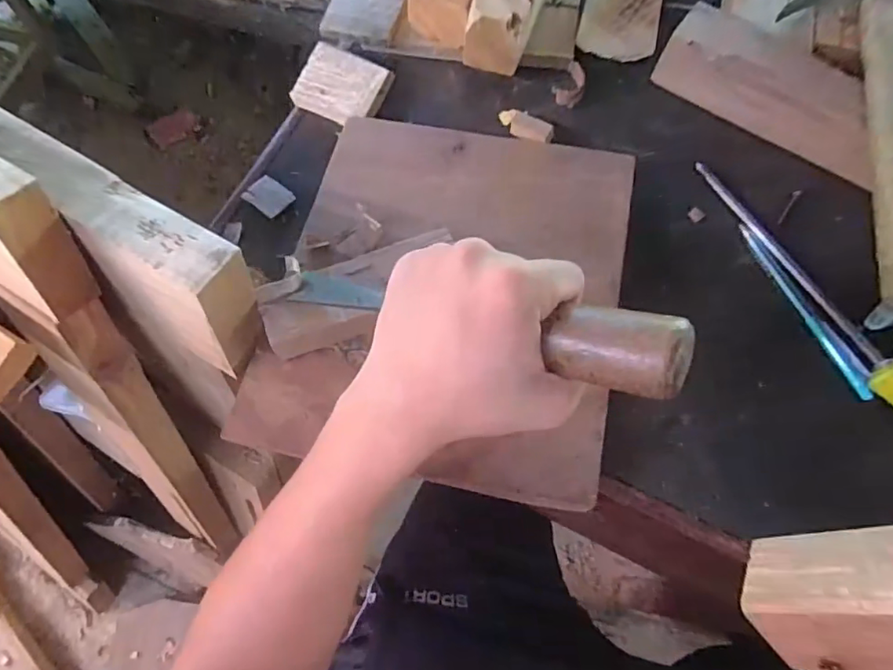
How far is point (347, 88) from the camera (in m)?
0.435
